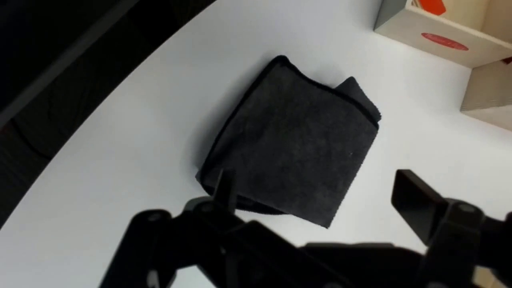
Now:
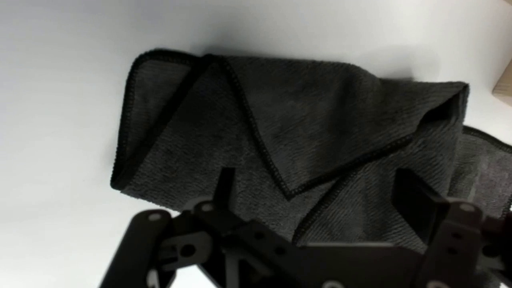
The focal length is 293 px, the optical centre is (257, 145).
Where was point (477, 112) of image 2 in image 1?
[457, 123]
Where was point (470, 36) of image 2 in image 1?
[438, 79]
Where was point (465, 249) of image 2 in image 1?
on the gripper
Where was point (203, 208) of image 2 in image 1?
on the gripper
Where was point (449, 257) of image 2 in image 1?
on the gripper
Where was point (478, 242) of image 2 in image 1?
on the gripper
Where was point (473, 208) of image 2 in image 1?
on the gripper
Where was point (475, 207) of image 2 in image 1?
on the gripper
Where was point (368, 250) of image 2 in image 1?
on the gripper
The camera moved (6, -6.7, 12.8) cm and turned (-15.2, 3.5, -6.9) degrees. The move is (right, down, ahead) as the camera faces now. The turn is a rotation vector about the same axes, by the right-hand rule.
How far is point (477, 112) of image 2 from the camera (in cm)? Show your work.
In image 1: (457, 123)
Lens distortion: small
With the camera's turn undone = (457, 123) rotated by (15.2, -3.5, 6.9) degrees = (446, 68)
Disparity in y = 68 - 112 = -44 px
Pixels from centre = 68 - 145 = -77 px
Depth = (focal length · move down - pixels from centre · move ahead) / disparity = (293 · (-6.7) - (-77) · 12.8) / (-44) = (-1963.1 - (-985.6)) / (-44) = -977.5 / (-44) = 22.2 cm
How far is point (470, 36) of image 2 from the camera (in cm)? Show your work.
In image 1: (438, 79)
Lens distortion: small
With the camera's turn undone = (438, 79) rotated by (15.2, -3.5, 6.9) degrees = (441, 18)
Disparity in x = 441 - 470 = -29 px
Pixels from centre = 441 - 257 = 184 px
Depth = (focal length · move right - pixels from centre · move ahead) / disparity = (293 · 6 - 184 · 12.8) / (-29) = (1758 - 2355.2) / (-29) = -597.2 / (-29) = 20.6 cm
